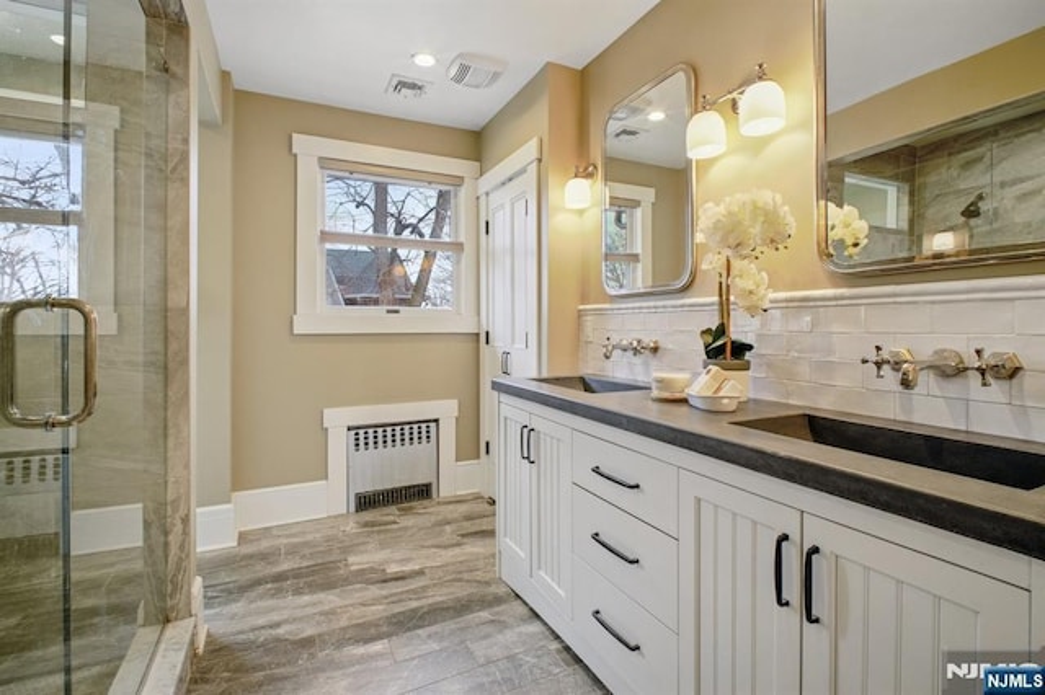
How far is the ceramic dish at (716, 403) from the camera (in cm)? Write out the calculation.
Opposite edges: (687, 400), (739, 404)
Actual span ~ 15.6 cm
Span in the image = sqrt((739 - 687)**2 + (404 - 400)**2) = 52 px
Focal length ~ 510 px
Distance = focal length * actual span / span in the image = 510 * 15.6 / 52 = 153.0 cm
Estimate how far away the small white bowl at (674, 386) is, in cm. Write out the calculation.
Opposite edges: (651, 383), (690, 383)
Actual span ~ 13.4 cm
Span in the image = 690 - 651 = 39 px
Distance = focal length * actual span / span in the image = 510 * 13.4 / 39 = 175.2 cm
